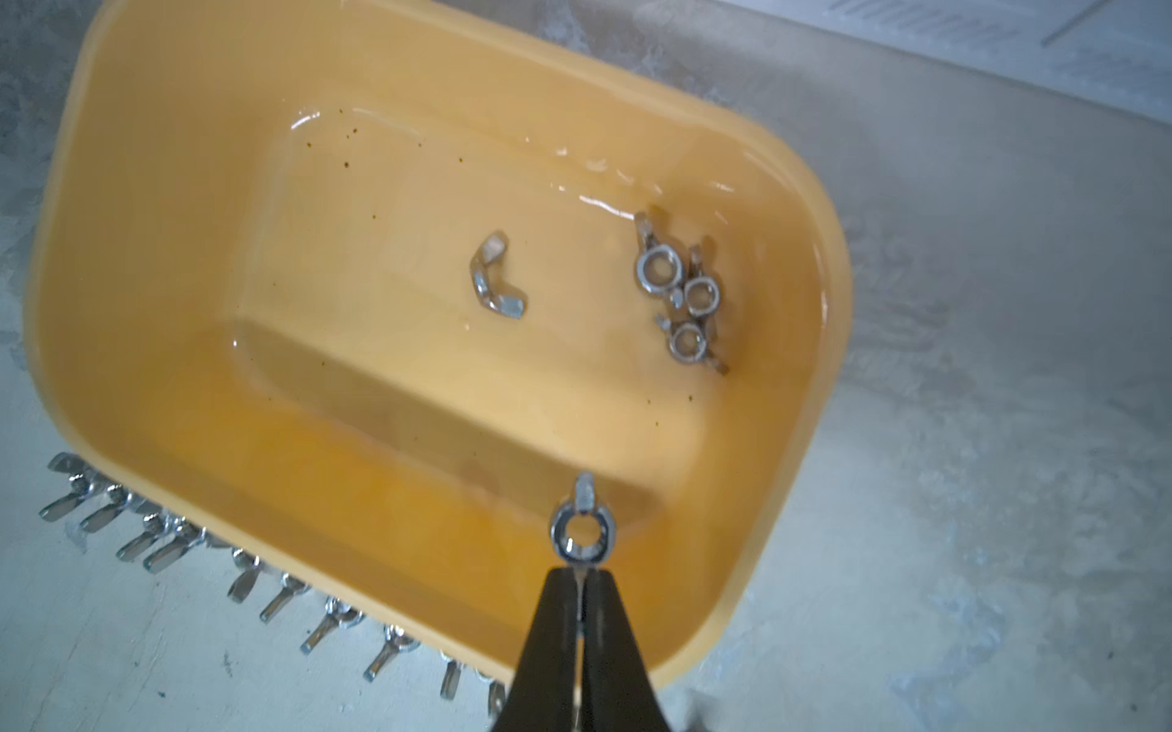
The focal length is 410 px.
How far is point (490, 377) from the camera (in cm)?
18.6
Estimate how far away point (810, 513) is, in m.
0.176
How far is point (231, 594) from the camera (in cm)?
19.5
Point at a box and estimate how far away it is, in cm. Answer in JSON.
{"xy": [127, 286], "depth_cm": 15.5}
